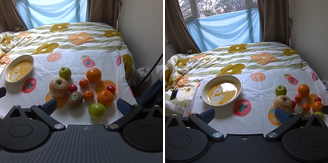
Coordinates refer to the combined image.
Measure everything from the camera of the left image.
[request] I'm trying to tell which is farther from the camera, the kiwi at pixel <75, 99> or point <112, 84>.
[reply] point <112, 84>
[request] Which sits further from the lens, point <29, 56> or the wrinkled apple at pixel <58, 87>?
[reply] point <29, 56>
[request] Please tell me whether point <162, 97> or point <135, 41> is farther from the camera.
[reply] point <135, 41>
[request] How far is point <74, 99> from me, looking through this camera? (in centimeters)
[reply] about 30.2 cm
